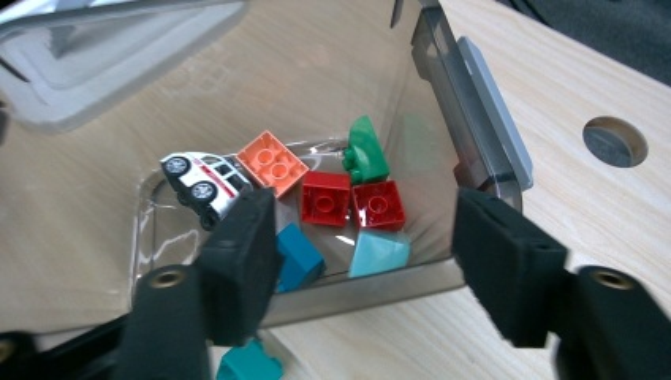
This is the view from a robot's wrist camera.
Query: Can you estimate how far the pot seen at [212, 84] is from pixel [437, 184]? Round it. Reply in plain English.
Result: This image doesn't seem to have a pot in it.
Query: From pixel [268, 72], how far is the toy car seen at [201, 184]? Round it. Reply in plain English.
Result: Close to 6 inches.
